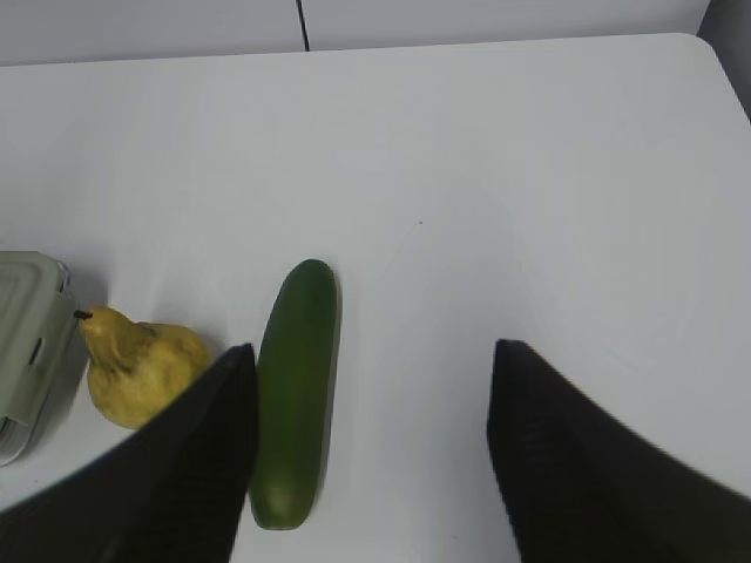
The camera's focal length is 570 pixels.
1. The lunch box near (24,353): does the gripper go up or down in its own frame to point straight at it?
down
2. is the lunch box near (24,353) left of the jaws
Yes
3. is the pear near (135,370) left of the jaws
Yes
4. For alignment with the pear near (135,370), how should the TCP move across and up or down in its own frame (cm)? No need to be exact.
left by 13; down by 12
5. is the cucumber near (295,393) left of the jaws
Yes
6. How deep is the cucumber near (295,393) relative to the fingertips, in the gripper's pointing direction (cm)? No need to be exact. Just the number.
18
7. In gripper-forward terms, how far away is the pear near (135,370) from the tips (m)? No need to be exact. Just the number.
0.18
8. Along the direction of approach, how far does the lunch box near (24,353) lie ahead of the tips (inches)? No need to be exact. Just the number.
8
